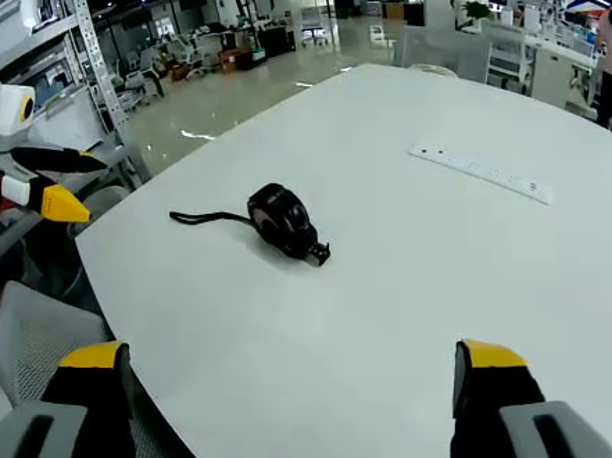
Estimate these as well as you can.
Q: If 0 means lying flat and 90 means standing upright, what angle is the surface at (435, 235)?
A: 0 degrees
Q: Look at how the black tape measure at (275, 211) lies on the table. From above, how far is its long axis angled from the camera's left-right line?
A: 14 degrees
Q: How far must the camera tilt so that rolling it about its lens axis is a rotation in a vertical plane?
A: 44 degrees
